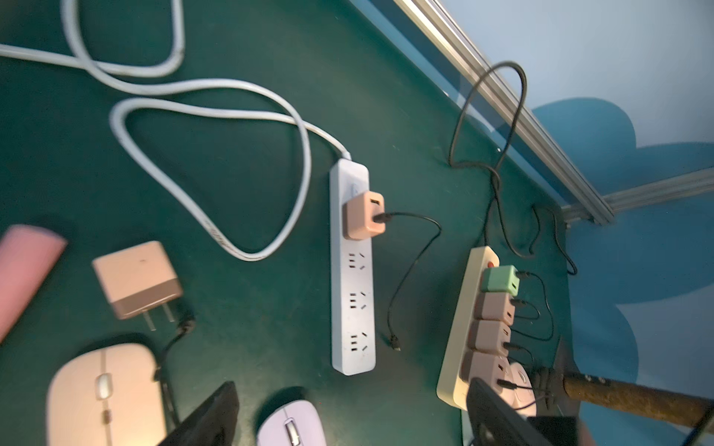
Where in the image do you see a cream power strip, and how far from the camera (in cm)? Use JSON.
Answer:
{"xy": [459, 328], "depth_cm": 37.8}

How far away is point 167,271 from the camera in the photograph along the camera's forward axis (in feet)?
0.632

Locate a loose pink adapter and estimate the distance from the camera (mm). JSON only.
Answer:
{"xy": [137, 278], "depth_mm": 183}

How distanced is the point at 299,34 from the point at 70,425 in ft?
1.348

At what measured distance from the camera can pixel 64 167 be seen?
0.620 feet

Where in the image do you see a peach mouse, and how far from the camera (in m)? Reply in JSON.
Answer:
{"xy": [103, 393], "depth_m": 0.166}

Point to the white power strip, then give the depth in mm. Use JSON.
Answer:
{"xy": [351, 289], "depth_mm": 274}

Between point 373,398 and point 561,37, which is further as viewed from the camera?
point 561,37

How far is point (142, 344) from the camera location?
19.7 cm

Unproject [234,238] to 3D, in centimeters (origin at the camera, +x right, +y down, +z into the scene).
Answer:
(-11.5, -0.4, 24.4)

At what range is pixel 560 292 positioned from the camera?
2.055ft

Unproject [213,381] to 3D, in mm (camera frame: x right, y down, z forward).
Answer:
(-121, 112, 218)

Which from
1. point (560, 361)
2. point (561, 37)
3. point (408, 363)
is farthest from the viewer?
point (560, 361)

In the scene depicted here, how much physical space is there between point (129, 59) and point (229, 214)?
150 millimetres

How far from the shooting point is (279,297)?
25.8cm

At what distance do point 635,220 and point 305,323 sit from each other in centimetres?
85.2

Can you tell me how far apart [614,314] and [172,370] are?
2.888 feet

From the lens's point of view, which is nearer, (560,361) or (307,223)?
(307,223)

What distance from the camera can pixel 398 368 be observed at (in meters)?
0.325

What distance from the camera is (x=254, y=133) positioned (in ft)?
0.885

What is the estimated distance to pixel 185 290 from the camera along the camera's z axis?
0.217m
